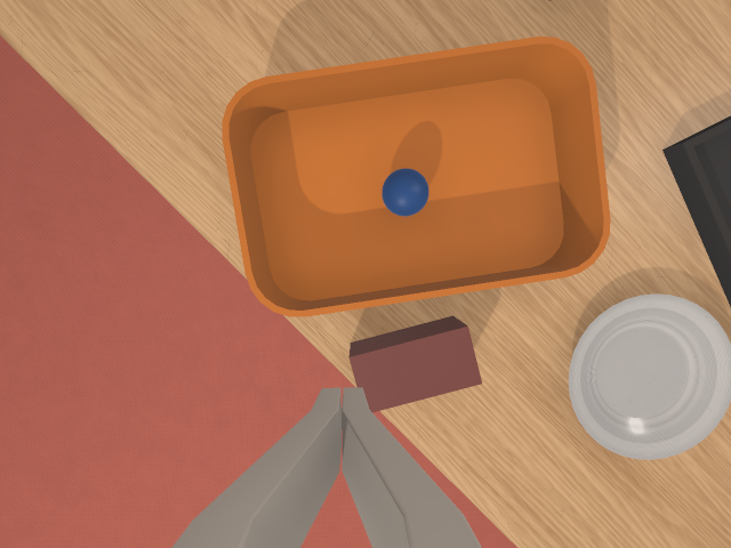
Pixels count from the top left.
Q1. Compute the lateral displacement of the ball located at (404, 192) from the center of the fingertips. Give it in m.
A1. 0.047 m to the right

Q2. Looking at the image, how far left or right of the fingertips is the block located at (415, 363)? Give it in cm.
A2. 5.6 cm to the right

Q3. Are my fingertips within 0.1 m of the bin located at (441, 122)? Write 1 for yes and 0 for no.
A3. 0

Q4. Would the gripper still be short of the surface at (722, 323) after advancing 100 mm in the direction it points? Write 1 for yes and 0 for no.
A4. 1

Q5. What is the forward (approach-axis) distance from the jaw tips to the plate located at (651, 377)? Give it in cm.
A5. approximately 21.7 cm

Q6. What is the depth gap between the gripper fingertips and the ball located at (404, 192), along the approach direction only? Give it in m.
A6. approximately 0.184 m

